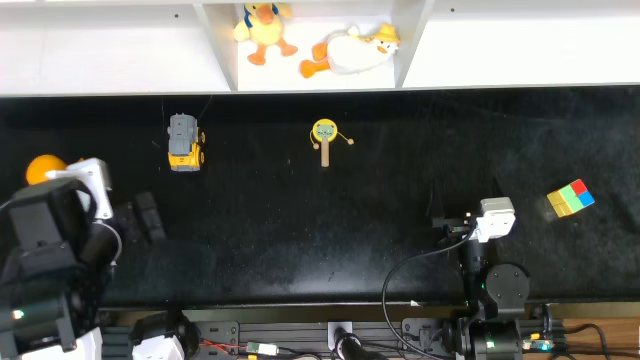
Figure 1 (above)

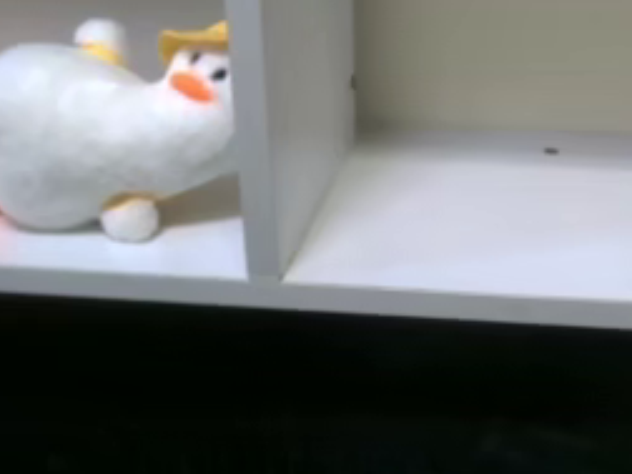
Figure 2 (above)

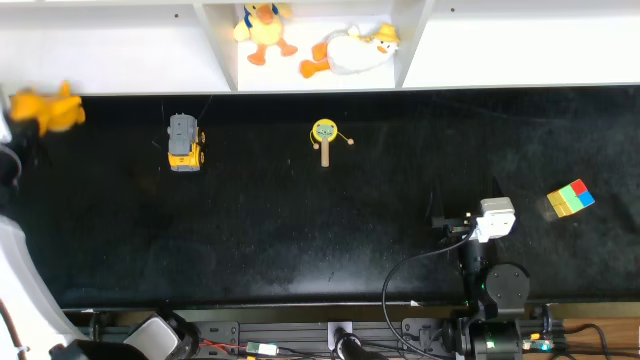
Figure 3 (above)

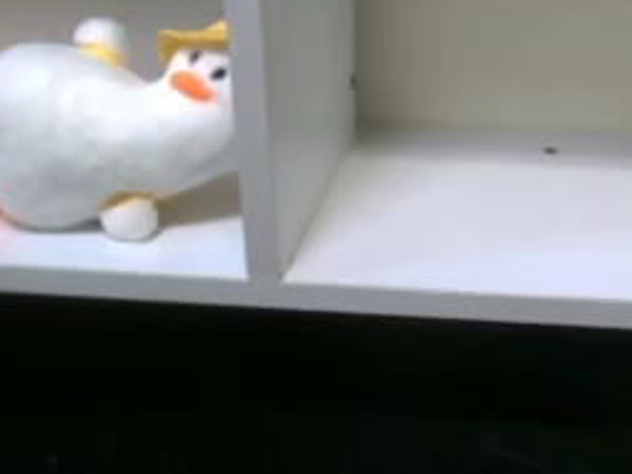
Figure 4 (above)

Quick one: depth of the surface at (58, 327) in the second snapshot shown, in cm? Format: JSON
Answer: {"estimate_cm": 47.2}
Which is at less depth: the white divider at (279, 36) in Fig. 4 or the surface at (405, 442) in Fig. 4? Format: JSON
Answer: {"estimate": "white divider at (279, 36) in Fig. 4"}
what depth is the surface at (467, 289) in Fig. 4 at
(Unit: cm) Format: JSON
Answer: {"estimate_cm": 30.3}
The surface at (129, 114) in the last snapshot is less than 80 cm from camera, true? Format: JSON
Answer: {"estimate": true}
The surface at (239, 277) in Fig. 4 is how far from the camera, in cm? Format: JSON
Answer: {"estimate_cm": 32.3}
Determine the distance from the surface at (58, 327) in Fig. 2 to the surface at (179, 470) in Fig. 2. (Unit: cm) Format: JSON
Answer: {"estimate_cm": 14.7}
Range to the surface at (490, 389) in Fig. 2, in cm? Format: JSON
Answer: {"estimate_cm": 38.8}
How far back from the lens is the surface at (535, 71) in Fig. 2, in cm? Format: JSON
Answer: {"estimate_cm": 43.2}
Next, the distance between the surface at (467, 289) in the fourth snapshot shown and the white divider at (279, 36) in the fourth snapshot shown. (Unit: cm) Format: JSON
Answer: {"estimate_cm": 11.4}
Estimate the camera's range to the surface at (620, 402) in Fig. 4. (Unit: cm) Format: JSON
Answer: {"estimate_cm": 36.8}
